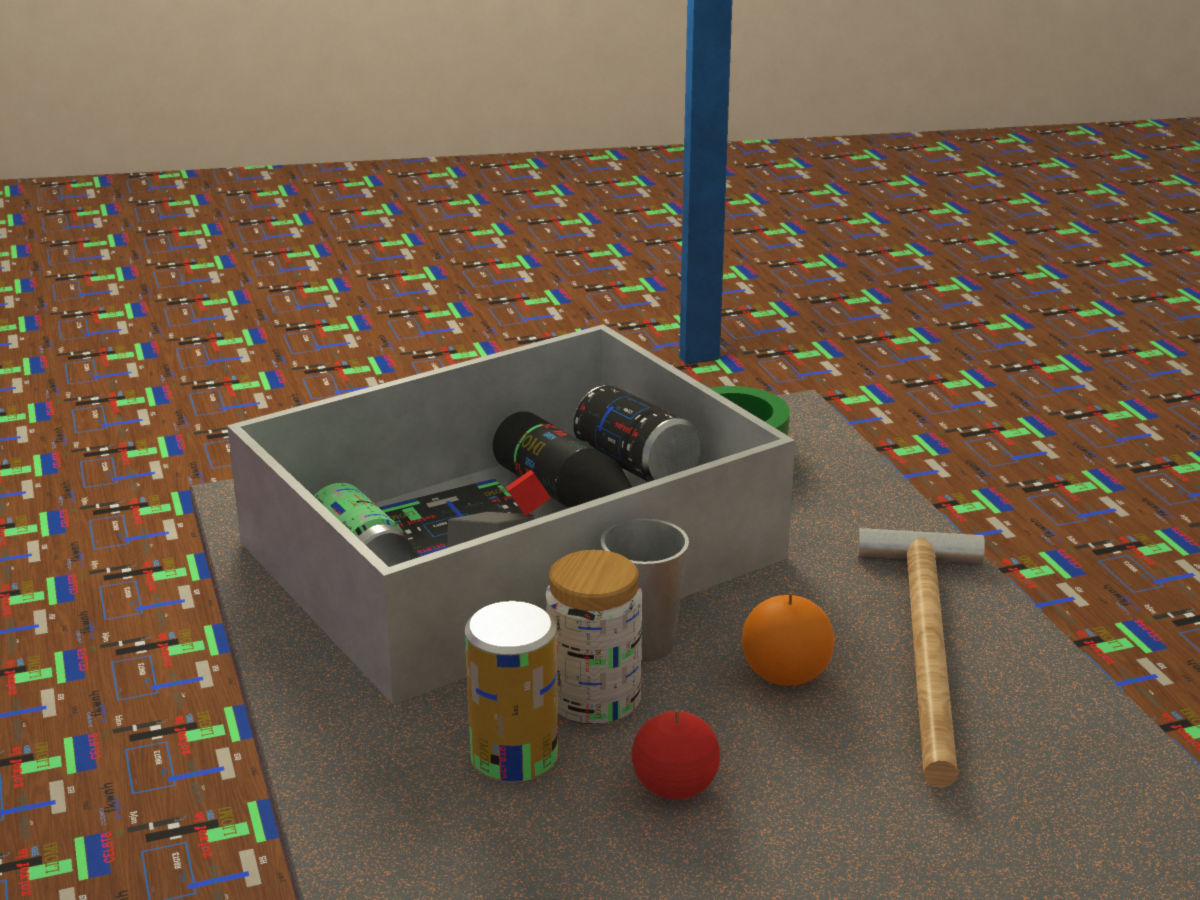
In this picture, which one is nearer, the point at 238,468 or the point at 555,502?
the point at 238,468

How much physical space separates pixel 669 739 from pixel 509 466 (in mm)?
488

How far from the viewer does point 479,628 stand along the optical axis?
1.253 metres

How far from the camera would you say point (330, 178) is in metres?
4.589

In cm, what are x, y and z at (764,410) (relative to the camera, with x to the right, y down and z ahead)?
(16.5, -4.0, 175.4)

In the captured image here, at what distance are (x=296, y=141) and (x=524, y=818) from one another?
3658 mm

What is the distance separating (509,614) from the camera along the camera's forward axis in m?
1.269

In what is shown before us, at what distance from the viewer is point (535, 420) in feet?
5.485

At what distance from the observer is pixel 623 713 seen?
1.350m

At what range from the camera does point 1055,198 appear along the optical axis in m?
4.450

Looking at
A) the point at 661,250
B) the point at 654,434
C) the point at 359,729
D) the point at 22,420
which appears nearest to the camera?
the point at 359,729

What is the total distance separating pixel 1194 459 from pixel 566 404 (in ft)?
6.059

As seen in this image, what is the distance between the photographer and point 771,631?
136.5 cm

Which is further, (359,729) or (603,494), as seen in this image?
(603,494)

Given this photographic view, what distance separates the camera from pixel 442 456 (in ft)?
5.506

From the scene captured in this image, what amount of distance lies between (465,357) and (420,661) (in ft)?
7.401

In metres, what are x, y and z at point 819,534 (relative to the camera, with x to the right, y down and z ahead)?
(0.203, 0.078, 1.609)
